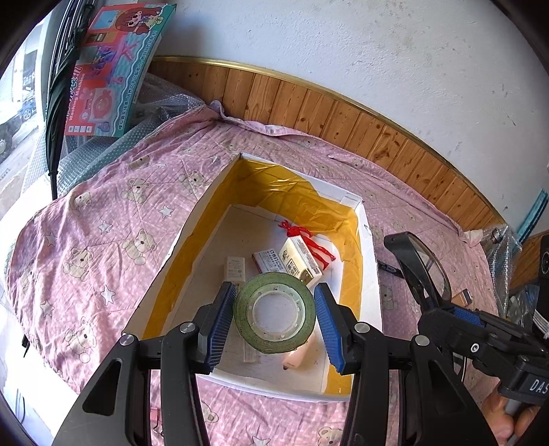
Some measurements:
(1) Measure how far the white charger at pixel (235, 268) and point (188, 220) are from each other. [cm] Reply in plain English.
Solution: Around 11.0 centimeters, point to point.
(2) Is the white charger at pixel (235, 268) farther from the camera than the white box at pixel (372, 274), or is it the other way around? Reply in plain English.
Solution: That would be the white charger.
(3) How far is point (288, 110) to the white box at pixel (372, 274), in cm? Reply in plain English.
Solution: ~59.3 centimeters
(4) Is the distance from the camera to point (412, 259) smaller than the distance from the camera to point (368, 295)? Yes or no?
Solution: yes
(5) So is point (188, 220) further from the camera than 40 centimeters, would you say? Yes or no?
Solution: no
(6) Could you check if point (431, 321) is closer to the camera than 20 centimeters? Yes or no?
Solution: yes
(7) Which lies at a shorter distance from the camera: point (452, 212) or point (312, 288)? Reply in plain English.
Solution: Pretty sure it's point (312, 288).
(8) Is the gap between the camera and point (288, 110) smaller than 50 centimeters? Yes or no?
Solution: no
